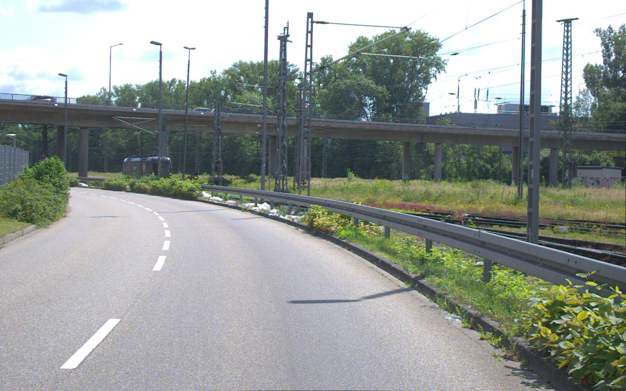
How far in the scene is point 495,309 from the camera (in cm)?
1092

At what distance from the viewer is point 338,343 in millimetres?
9974

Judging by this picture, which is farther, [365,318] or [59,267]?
[59,267]

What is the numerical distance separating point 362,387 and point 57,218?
26009 mm

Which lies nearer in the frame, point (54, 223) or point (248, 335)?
point (248, 335)

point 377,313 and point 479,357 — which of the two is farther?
point 377,313

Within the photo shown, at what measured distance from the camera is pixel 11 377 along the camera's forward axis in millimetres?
8477

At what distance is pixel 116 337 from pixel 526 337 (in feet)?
12.4

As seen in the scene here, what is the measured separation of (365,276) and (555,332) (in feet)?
26.5

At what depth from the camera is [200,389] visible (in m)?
7.94

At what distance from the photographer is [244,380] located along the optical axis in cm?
826

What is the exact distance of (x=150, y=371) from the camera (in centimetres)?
870

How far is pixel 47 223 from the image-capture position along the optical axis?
30321 mm

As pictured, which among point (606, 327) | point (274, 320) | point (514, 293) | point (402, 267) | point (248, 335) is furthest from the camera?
point (402, 267)

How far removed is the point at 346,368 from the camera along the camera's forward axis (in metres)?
8.65

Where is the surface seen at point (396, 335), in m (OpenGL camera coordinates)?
(0.81, -1.35, -10.53)

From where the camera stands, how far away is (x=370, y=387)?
7.97 m

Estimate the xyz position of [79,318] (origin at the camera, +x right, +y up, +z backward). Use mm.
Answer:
(-2442, -1330, -11788)

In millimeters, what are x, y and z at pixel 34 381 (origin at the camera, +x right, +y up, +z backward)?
(-2047, -1399, -8272)

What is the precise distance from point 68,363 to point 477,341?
3658mm

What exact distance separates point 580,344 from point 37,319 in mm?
6262

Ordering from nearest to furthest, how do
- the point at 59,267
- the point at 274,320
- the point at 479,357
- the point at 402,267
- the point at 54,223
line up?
the point at 479,357 < the point at 274,320 < the point at 402,267 < the point at 59,267 < the point at 54,223

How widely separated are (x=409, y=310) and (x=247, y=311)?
1.81 m
